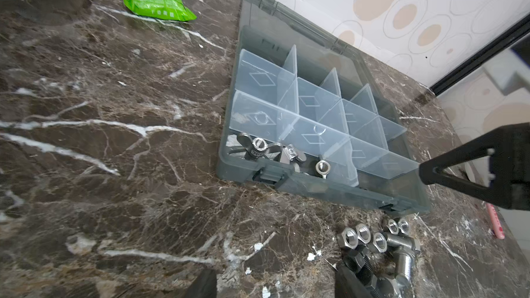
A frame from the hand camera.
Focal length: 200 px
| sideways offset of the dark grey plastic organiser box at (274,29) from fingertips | right: 4 mm |
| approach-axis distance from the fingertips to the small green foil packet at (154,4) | 255 mm |
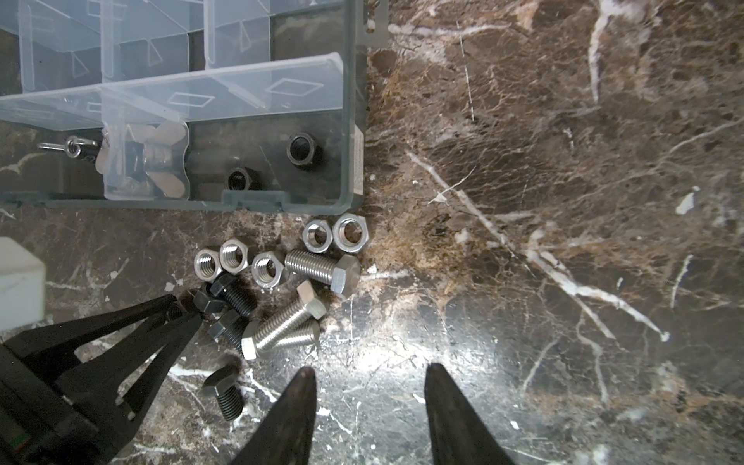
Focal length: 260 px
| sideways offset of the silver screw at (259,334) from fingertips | left: 69 mm |
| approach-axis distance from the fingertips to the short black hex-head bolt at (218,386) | 61 mm |
